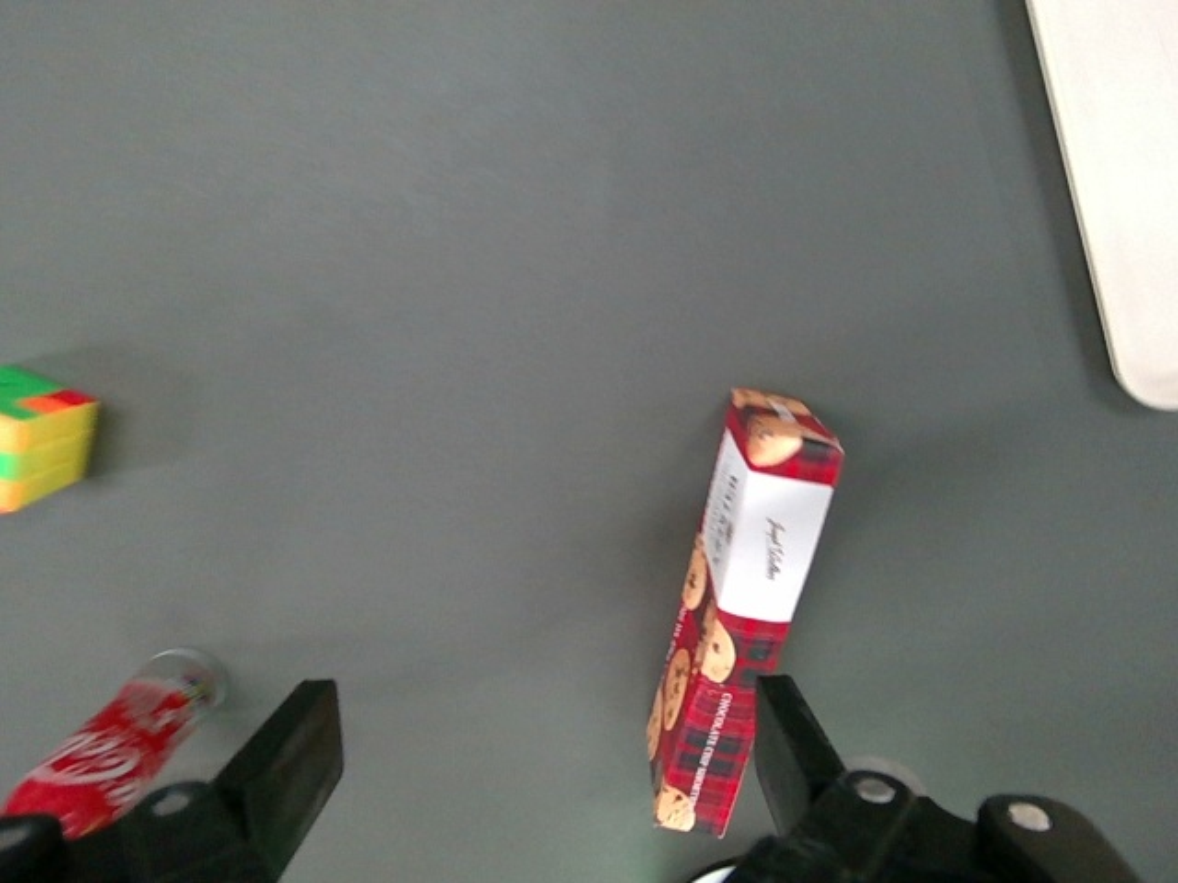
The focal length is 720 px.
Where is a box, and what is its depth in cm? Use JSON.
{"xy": [744, 607], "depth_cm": 35.5}
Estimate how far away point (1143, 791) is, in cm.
48.0
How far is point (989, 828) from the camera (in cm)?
9.4
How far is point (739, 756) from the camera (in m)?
0.383
